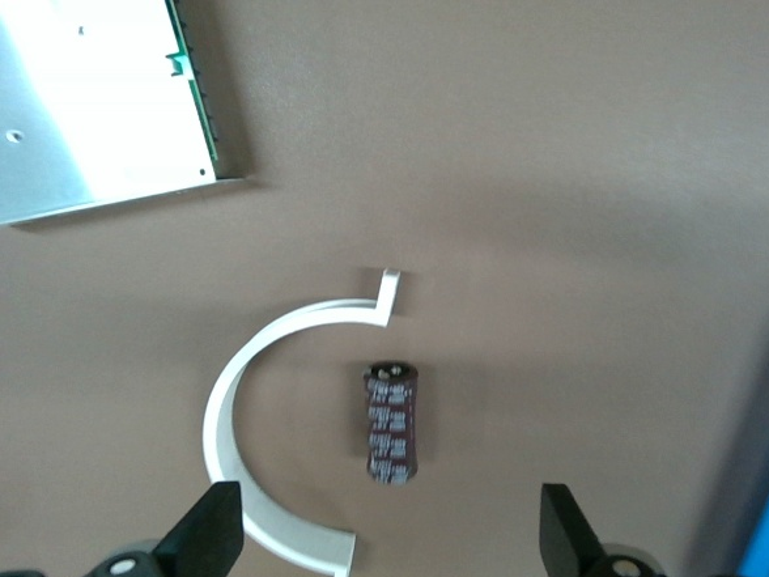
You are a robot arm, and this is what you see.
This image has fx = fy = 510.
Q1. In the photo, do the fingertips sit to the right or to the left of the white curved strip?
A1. right

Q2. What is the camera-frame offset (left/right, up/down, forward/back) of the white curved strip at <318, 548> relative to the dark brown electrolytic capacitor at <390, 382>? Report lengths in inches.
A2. 1.8 to the left, then 4.2 down, then 1.7 forward

